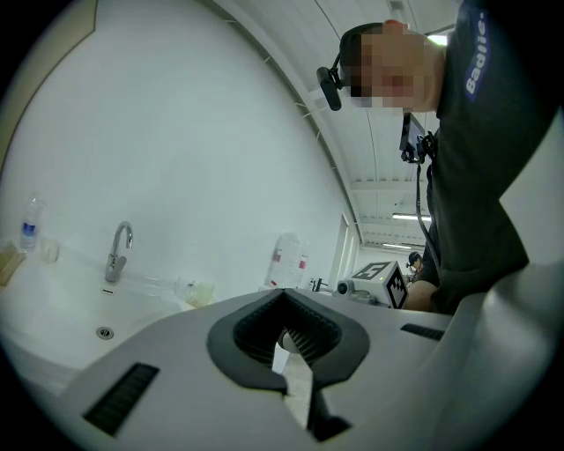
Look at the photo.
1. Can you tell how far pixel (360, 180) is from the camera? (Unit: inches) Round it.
Roughly 97 inches.
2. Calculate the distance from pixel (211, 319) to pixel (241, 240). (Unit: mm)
~838 millimeters
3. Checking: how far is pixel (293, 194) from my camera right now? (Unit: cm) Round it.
It's about 129 centimeters away.
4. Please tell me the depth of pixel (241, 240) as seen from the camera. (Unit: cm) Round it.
That's 87 centimeters.
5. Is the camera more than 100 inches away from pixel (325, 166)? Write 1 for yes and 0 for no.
0
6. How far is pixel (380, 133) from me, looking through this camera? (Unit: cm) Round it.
Approximately 147 centimeters.
